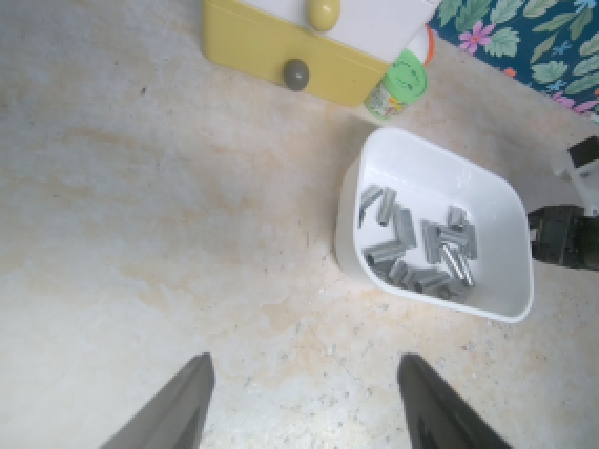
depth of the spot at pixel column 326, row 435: 23.7 centimeters
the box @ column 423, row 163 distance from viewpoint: 30.1 centimeters
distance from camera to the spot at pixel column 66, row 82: 23.7 centimeters
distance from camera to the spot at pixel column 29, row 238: 20.4 centimeters
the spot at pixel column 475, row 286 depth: 33.2 centimeters
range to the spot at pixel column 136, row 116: 24.8 centimeters
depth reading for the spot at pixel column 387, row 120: 34.6 centimeters
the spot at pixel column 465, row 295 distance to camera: 30.7 centimeters
